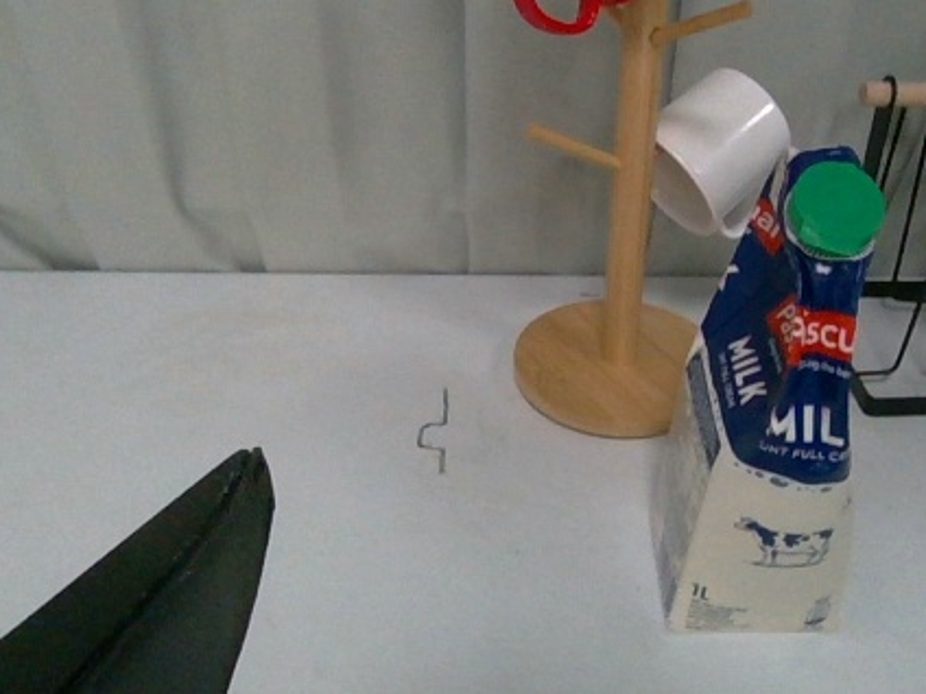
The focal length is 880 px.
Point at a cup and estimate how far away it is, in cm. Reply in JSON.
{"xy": [723, 132], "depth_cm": 45.9}
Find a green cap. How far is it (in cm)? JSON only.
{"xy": [835, 206], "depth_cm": 28.2}
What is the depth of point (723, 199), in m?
0.47
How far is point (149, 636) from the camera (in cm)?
7.4
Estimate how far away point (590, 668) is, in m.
0.37
